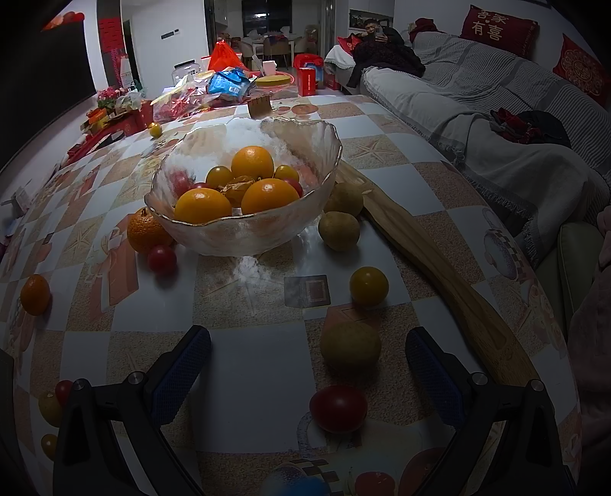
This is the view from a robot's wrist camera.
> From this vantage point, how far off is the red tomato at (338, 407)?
7.7 cm
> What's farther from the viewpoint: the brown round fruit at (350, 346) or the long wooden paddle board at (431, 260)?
the long wooden paddle board
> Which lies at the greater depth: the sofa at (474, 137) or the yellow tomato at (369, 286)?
the sofa
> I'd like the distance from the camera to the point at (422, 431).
8.2 cm
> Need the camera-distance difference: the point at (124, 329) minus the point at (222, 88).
-49.2 cm
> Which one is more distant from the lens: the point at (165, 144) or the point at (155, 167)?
the point at (165, 144)
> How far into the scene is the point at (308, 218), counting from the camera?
12.5 cm
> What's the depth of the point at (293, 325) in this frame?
11.7 cm
